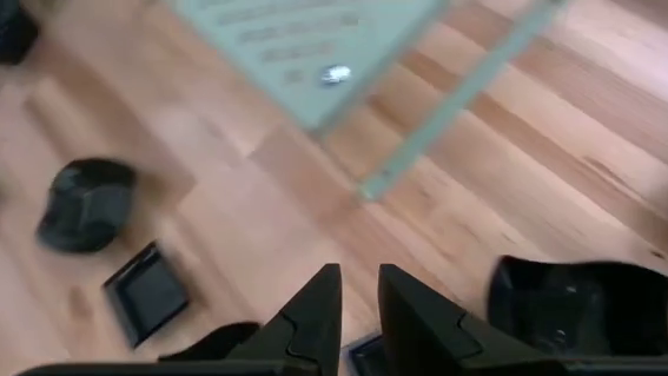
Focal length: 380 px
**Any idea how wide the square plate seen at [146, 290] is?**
Roughly 59 millimetres.

